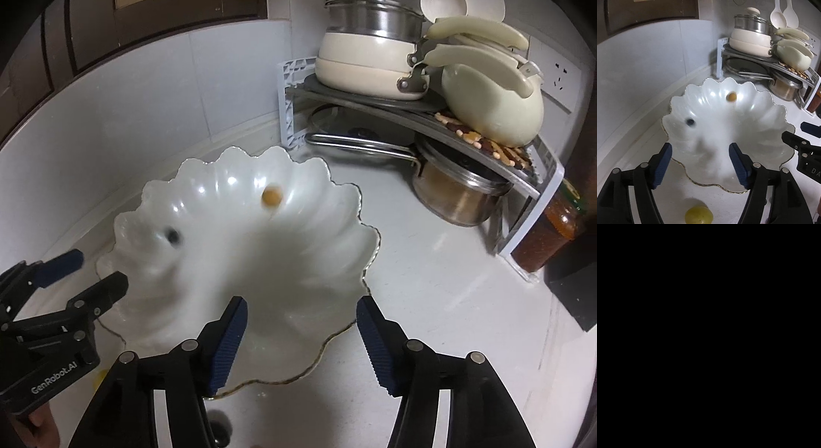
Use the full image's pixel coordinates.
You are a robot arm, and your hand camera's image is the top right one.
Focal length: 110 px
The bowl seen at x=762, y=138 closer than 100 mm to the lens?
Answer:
no
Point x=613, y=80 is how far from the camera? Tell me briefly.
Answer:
The range from the camera to point x=613, y=80 is 5.3 in.
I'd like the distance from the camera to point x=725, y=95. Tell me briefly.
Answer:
Relative to the camera, point x=725, y=95 sits at a depth of 11.8 in.
